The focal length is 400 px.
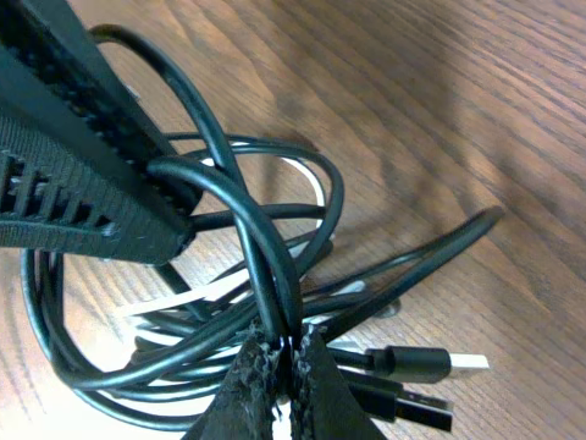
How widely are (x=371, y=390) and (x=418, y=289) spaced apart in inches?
4.66

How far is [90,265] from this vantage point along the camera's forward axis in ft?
0.871

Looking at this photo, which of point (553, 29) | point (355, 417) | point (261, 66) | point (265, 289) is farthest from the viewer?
point (261, 66)

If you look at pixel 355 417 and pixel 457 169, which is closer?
pixel 355 417

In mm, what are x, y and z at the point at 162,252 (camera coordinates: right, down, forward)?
(-30, 7, 90)

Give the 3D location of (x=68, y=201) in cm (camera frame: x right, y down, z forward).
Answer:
(-4.7, -0.4, 8.0)

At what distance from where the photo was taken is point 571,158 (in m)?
0.199

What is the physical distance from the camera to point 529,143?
205 mm

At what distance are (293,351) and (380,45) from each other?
20.1 centimetres

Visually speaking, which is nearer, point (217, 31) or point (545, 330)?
point (545, 330)

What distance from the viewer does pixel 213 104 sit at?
0.851ft

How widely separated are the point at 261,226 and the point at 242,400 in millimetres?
37

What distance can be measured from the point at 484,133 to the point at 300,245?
11.4 cm

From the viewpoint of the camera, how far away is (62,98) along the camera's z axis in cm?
7.7

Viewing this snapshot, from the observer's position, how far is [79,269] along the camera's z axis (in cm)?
26.7

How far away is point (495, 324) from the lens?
19.6 centimetres

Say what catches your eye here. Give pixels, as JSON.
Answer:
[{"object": "white cable", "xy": [180, 300]}]

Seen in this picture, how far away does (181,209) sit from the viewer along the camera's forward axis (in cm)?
9.3
